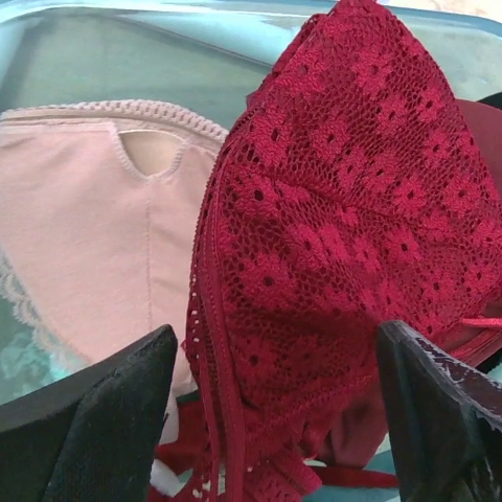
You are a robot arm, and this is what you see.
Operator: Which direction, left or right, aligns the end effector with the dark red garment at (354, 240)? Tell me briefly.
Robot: For the dark red garment at (354, 240), it's right.
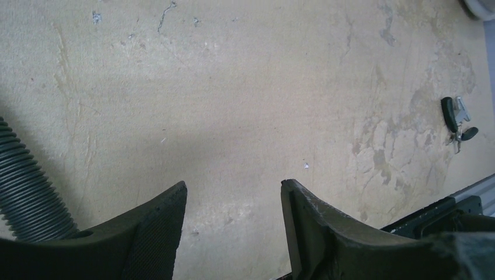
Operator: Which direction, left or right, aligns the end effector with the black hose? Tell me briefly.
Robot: For the black hose, it's left.
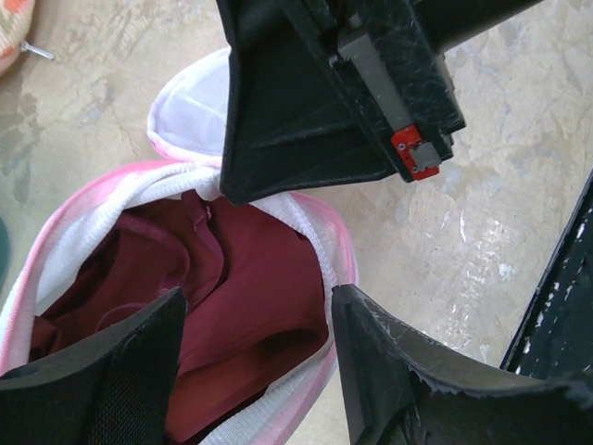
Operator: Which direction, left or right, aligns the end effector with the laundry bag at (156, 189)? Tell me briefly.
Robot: For the laundry bag at (156, 189), it's left.
